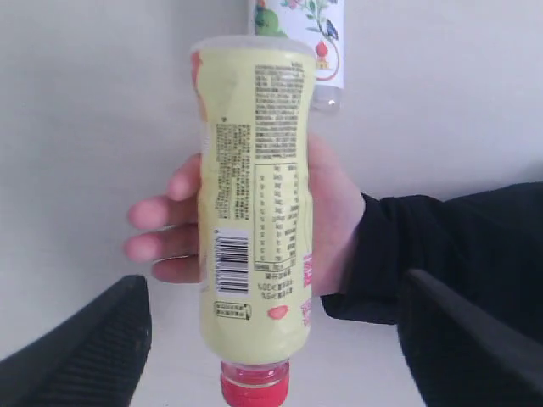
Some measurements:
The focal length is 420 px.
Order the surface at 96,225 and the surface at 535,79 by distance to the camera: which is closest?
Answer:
surface at 96,225
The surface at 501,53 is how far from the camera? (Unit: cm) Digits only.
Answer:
36.6
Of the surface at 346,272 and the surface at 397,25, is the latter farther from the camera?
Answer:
Yes.
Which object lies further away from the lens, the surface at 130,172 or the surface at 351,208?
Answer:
surface at 130,172
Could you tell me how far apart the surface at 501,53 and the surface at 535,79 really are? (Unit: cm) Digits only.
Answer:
4.1
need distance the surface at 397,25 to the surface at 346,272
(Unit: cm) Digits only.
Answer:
21.9
